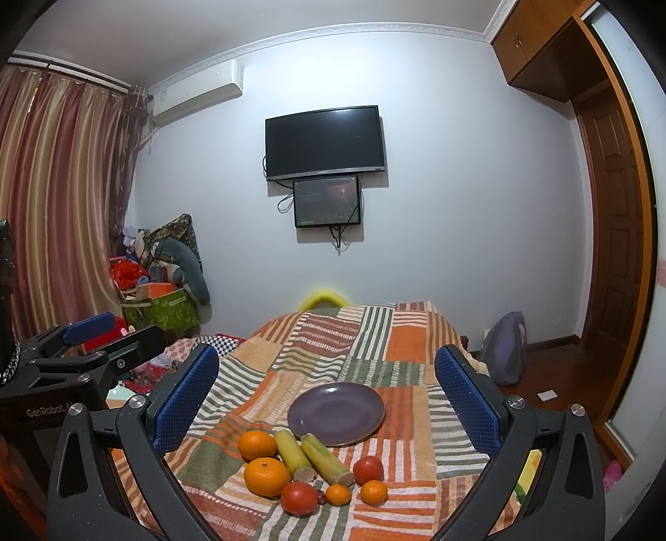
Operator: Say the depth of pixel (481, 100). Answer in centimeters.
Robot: approximately 120.1 centimeters
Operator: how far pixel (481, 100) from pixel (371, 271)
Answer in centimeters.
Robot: approximately 143.5 centimeters
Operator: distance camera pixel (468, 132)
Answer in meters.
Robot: approximately 1.273 meters
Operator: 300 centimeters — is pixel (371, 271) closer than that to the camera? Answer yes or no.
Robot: yes
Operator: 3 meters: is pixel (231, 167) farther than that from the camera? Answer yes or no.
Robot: no
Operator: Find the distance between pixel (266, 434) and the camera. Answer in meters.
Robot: approximately 0.358 meters
